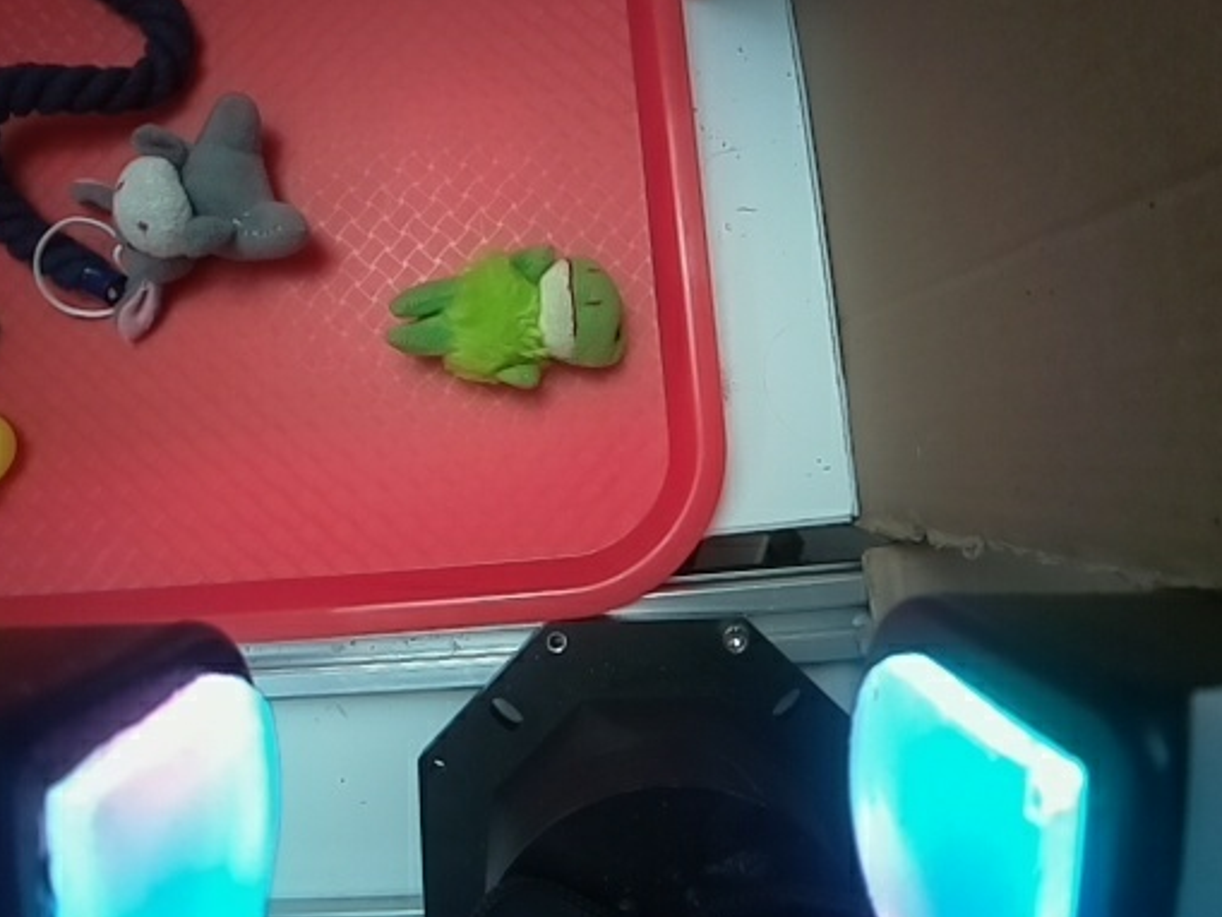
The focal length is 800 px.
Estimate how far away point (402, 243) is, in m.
0.29
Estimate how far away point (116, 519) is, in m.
0.28
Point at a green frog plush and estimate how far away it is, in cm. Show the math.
Location: (514, 315)
Edges: (403, 352), (620, 291)
Apparent size = √((620 − 403)² + (352 − 291)²) = 225 px
True size ≈ 7.6 cm
Distance from the camera = focal length × true size / apparent size = 800 × 7.6 / 225 = 27.0 cm
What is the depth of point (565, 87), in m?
0.29
